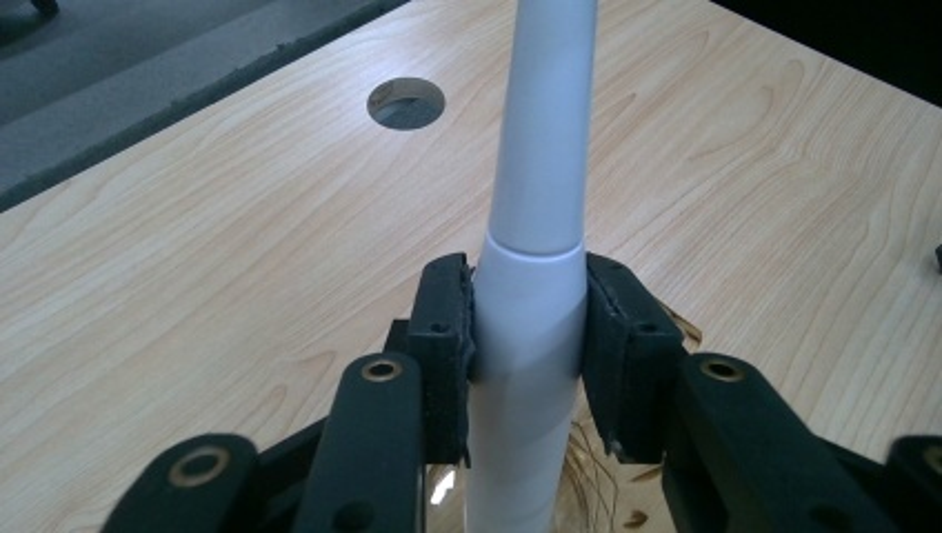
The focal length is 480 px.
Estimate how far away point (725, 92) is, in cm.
32.0
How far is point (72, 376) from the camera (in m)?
0.212
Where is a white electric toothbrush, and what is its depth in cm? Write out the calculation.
Position in the image: (532, 265)
Opposite edges: (479, 264), (585, 268)
Size in the image = sqrt((585 - 479)^2 + (268 - 264)^2) = 106 px
True size ≈ 2.0 cm
Distance from the camera = focal length * true size / size in the image = 480 * 2.0 / 106 = 9.1 cm
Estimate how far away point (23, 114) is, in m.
1.119
